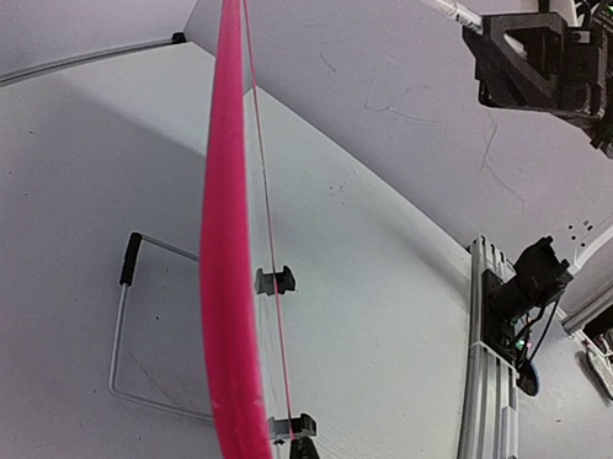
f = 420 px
If I'm looking through this camera, how far away is the spot at pixel x=42, y=355? [meters]
Roughly 0.26 meters from the viewpoint.
the depth at the spot at pixel x=470, y=112? [meters]
Depth: 0.71 meters.
Which of the spot at pixel x=389, y=127 and the spot at pixel x=111, y=234 is at the front, depth-wise?
The nearer one is the spot at pixel x=111, y=234.
